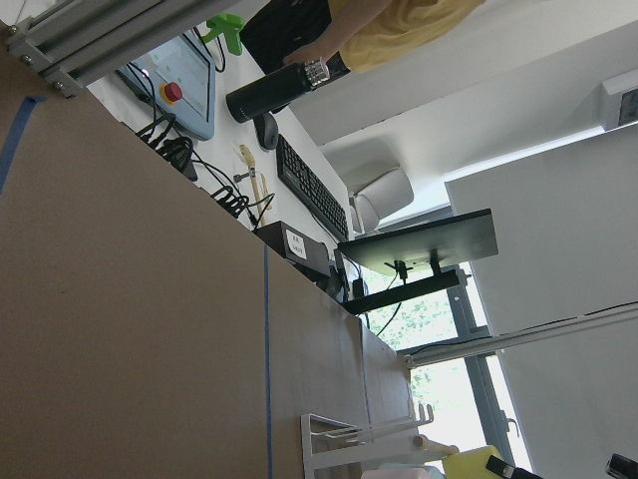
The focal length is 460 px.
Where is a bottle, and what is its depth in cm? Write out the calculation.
Position in the image: (271, 92)
Edge pixels: (230, 112), (325, 66)
Size in the image = sqrt((325 - 230)^2 + (112 - 66)^2) = 106 px
Physical size ≈ 22.9 cm
Distance = focal length * physical size / size in the image = 460 * 22.9 / 106 = 99.4 cm
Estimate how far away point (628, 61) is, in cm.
207.6
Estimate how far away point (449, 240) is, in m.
1.023
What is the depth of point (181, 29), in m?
0.393
